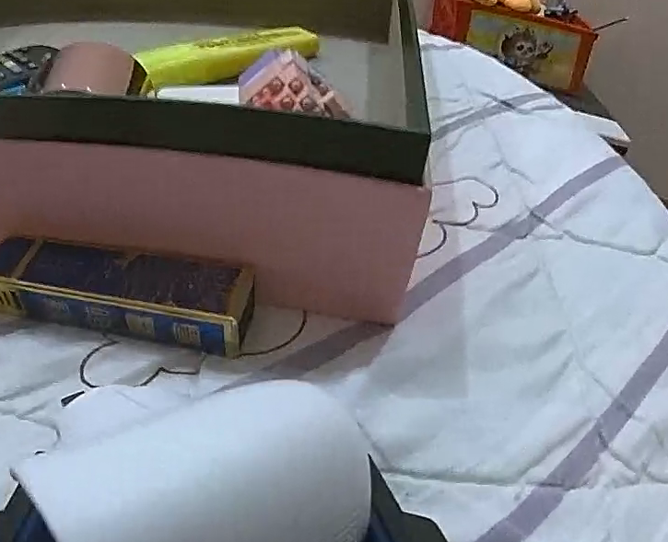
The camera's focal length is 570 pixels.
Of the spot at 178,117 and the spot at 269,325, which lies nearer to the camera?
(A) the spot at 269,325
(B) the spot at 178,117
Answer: (B) the spot at 178,117
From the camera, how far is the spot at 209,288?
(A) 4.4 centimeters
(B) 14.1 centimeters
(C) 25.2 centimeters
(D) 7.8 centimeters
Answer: (B) 14.1 centimeters
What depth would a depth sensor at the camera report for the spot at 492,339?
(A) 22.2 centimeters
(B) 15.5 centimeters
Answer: (B) 15.5 centimeters
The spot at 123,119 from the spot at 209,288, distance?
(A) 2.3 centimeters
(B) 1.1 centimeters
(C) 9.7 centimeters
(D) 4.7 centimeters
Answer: (D) 4.7 centimeters
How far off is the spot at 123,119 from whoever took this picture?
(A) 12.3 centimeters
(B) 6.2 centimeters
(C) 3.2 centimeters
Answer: (A) 12.3 centimeters
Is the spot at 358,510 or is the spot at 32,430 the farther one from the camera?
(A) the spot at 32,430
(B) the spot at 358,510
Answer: (A) the spot at 32,430
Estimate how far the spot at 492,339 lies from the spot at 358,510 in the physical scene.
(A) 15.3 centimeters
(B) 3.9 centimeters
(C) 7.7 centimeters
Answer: (C) 7.7 centimeters
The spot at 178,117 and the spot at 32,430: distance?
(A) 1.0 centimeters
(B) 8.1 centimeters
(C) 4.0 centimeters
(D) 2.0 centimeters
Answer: (B) 8.1 centimeters
